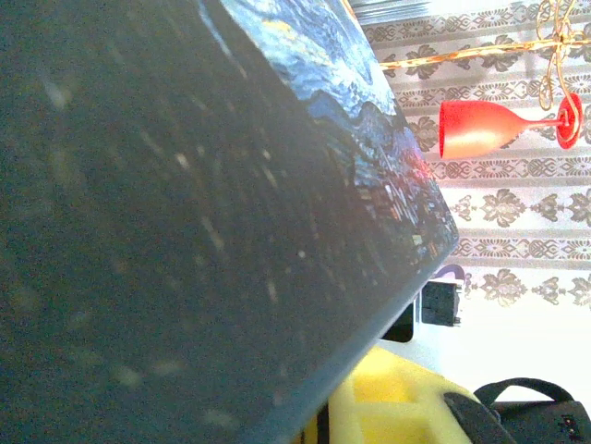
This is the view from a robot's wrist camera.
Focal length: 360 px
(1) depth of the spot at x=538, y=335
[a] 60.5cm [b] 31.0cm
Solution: a
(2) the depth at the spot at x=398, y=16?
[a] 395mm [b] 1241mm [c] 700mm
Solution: c
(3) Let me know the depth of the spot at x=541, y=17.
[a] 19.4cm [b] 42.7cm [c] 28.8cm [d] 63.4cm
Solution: d
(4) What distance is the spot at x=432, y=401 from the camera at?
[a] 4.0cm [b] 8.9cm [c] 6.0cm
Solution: c
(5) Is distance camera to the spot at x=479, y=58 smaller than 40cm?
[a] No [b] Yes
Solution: a
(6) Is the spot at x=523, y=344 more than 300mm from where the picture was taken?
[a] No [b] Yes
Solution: b
